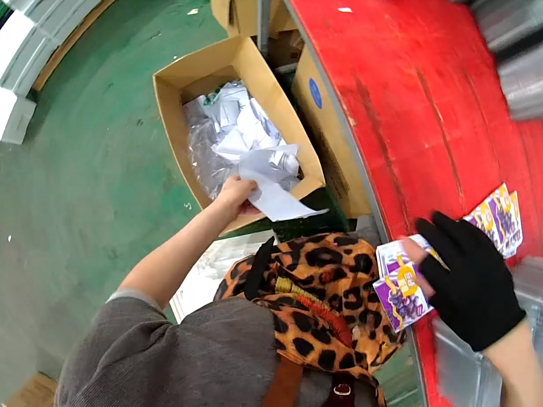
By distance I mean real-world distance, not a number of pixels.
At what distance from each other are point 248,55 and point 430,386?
118.6 centimetres

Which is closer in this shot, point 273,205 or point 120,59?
point 273,205

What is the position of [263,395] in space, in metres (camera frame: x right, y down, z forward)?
(-0.009, 0.146, 0.170)

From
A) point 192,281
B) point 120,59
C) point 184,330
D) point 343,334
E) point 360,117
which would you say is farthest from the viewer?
point 120,59

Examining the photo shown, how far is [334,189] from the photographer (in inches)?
49.76

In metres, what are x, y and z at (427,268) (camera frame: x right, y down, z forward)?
(0.154, 0.064, 0.233)

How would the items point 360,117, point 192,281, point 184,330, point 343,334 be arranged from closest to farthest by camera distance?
point 184,330 → point 360,117 → point 343,334 → point 192,281

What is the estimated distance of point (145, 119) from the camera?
132.0 cm

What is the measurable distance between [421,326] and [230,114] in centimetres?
106.0

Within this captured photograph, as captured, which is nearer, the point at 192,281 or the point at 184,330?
the point at 184,330

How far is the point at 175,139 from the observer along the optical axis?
92.7 centimetres

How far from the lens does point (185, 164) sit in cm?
91.4

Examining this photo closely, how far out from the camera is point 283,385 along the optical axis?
0.188 m

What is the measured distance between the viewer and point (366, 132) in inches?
15.67

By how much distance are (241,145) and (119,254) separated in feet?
2.858

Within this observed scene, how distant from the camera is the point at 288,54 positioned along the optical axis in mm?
1123

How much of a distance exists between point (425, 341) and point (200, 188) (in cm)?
81.8

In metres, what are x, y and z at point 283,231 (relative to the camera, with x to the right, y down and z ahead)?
(0.062, 0.139, 1.360)

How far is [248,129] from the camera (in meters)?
1.134

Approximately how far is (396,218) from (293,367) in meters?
0.287

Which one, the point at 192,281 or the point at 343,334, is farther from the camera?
the point at 192,281

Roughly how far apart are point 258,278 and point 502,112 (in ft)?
2.068

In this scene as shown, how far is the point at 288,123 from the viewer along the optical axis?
96.8cm
